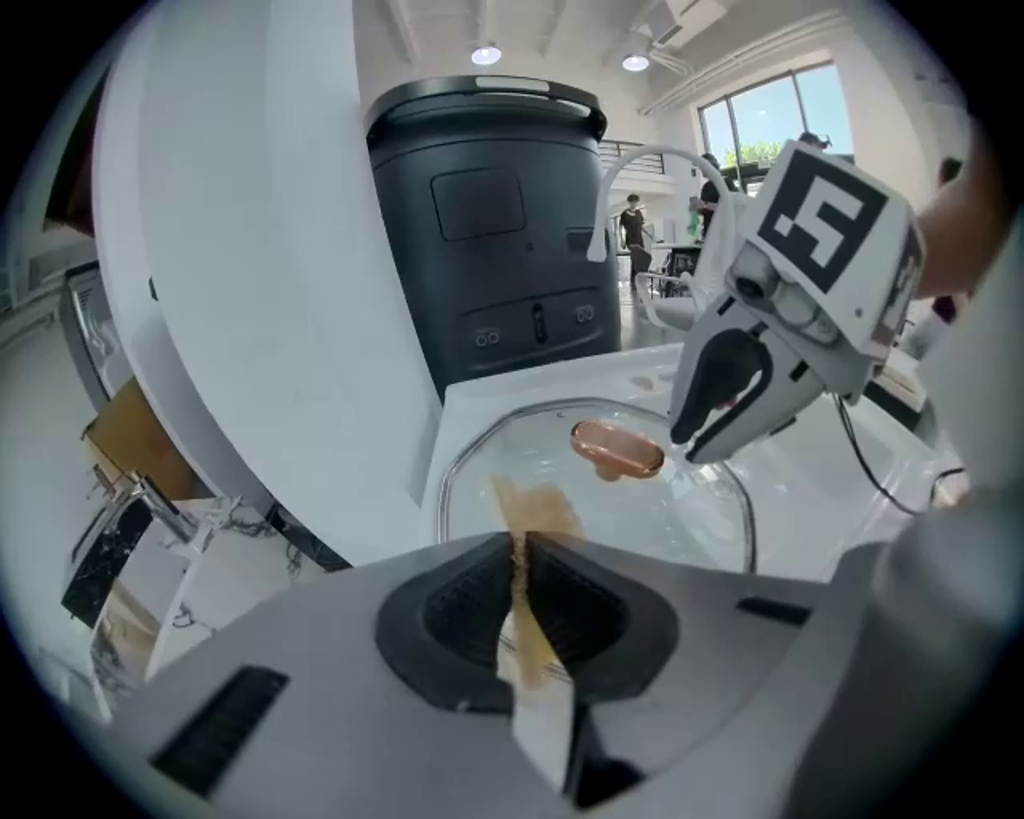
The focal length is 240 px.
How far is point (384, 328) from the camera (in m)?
0.280
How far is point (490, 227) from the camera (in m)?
0.382
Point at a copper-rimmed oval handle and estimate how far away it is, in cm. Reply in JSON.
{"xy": [616, 450], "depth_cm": 17.1}
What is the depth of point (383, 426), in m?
0.241
